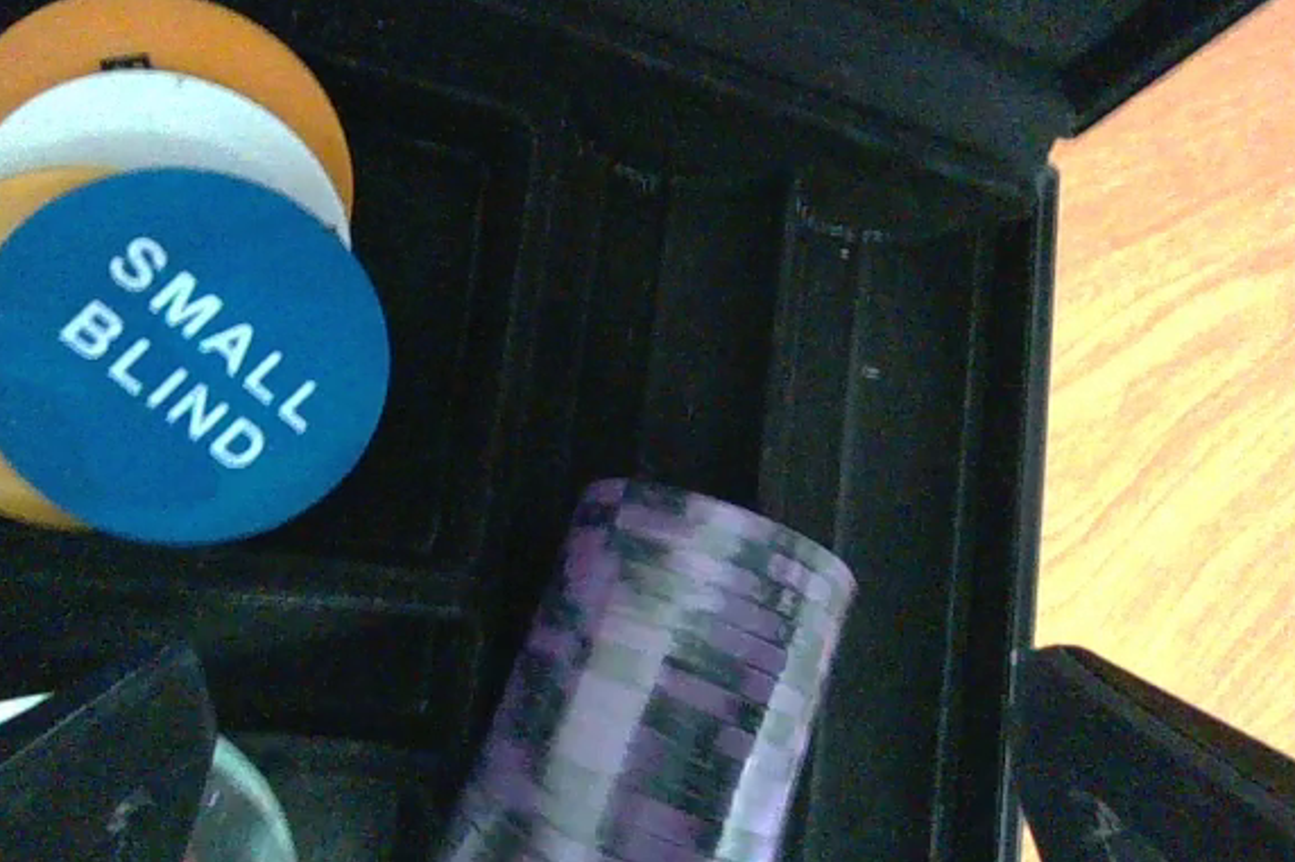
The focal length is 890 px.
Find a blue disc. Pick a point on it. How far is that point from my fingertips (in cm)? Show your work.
Where the fingertips would meet: pixel (611, 701), depth ≈ 9.5 cm
Blue disc: pixel (177, 338), depth ≈ 10.8 cm
Forward = object depth - fingertip depth = 10.8 - 9.5 = 1.3 cm
Right of the fingertips ≈ -5.3 cm
Down from the fingertips ≈ -4.0 cm
Straight-line distance = sqrt(forward^2 + right^2 + down^2) = sqrt(1.3^2 + (-5.3)^2 + (-4.0)^2) = 6.8 cm
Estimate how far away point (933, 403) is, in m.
0.17
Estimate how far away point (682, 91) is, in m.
0.14
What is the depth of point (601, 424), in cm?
15.2
